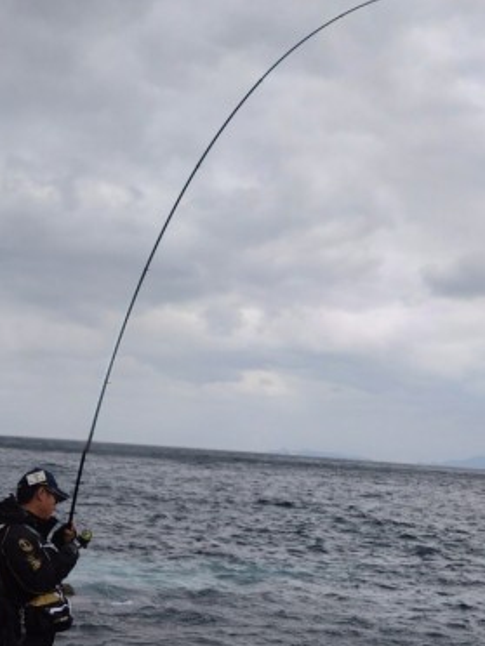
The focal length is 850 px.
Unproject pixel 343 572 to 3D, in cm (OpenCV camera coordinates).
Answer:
(318, 792, 2622)

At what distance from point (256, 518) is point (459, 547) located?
11.5 meters

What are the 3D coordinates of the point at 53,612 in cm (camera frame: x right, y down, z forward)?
(-135, 207, 590)

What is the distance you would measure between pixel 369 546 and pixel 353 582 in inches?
386

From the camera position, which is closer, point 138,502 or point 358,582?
point 358,582

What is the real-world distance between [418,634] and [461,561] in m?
13.8

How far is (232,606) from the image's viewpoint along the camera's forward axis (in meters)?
20.0

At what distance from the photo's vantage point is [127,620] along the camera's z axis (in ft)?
59.1

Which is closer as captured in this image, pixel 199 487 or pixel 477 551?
pixel 477 551

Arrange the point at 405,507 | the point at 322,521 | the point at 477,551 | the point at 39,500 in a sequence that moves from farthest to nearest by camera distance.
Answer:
1. the point at 405,507
2. the point at 322,521
3. the point at 477,551
4. the point at 39,500

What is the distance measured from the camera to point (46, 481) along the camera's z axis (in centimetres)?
625

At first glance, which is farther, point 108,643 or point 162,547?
point 162,547

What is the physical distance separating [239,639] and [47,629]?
38.8ft

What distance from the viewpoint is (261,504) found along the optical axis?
54407mm

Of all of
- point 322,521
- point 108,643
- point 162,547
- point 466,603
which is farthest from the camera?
point 322,521

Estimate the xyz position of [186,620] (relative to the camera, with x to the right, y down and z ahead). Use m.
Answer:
(-1.23, 6.63, 18.33)

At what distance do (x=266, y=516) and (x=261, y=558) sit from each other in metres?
17.2

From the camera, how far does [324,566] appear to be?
88.6 ft

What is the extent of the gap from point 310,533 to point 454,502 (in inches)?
1563

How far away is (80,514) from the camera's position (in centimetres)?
3830

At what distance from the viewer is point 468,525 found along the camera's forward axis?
49.4m

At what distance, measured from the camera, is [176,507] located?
46.6 meters

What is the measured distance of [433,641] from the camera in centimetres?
1760
